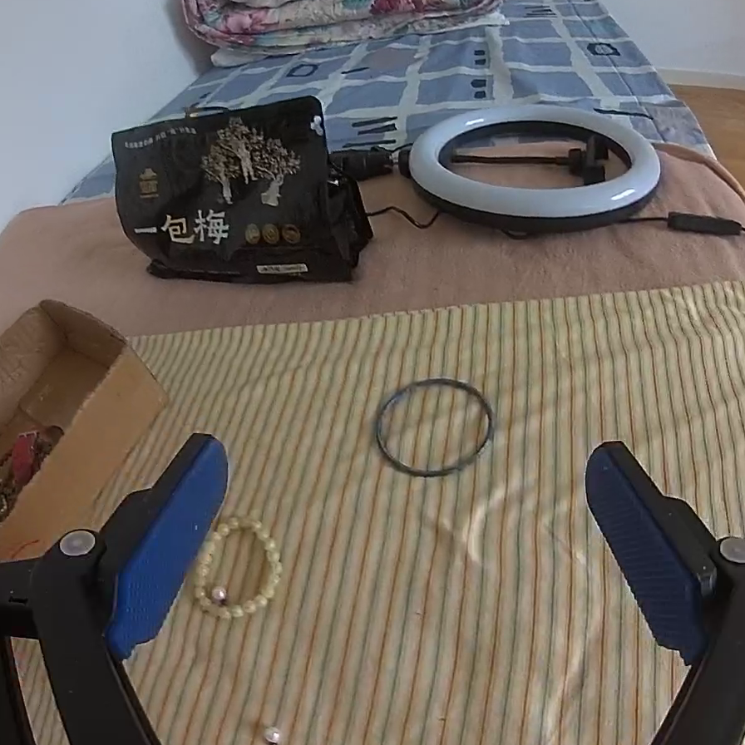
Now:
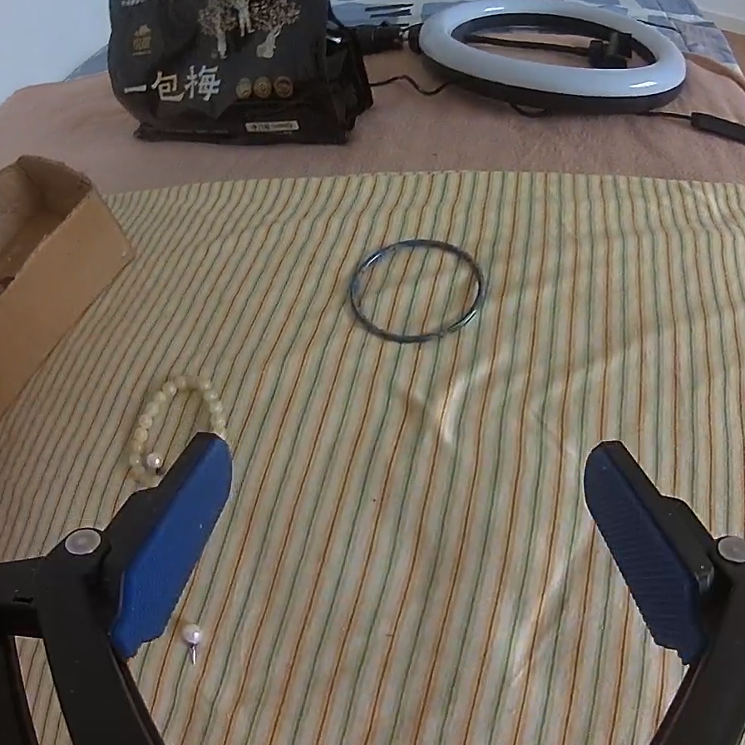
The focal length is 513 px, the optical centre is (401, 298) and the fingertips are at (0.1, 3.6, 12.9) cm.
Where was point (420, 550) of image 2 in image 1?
[460, 650]
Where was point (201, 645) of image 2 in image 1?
[280, 743]
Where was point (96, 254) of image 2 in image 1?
[134, 404]
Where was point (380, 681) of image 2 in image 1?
out of view
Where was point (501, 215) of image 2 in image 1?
[502, 348]
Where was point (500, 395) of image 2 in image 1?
[516, 515]
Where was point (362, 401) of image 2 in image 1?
[397, 531]
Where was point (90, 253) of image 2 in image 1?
[129, 404]
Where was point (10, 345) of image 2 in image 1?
[62, 490]
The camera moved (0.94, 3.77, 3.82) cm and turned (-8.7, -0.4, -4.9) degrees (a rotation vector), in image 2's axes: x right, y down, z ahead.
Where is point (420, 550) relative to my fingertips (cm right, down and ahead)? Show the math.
In image 1: (460, 650)
Lens distortion: too large to triangulate
Estimated depth ≈ 19.3 cm
Right of the camera ≈ 0.8 cm
Down from the camera ≈ 10.3 cm
From the fingertips = (right, down, depth) - fingertips = (0.8, 10.3, 19.3) - (0.1, 3.6, 12.9) = (0.7, 6.7, 6.4) cm
Is that point where the fingertips would close? no
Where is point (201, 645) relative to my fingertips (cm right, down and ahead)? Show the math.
In image 1: (280, 743)
Lens distortion: too large to triangulate
Estimated depth ≈ 16.9 cm
Right of the camera ≈ -8.5 cm
Down from the camera ≈ 14.8 cm
From the fingertips = (right, down, depth) - fingertips = (-8.5, 14.8, 16.9) - (0.1, 3.6, 12.9) = (-8.6, 11.2, 4.0) cm
Is that point where the fingertips would close? no
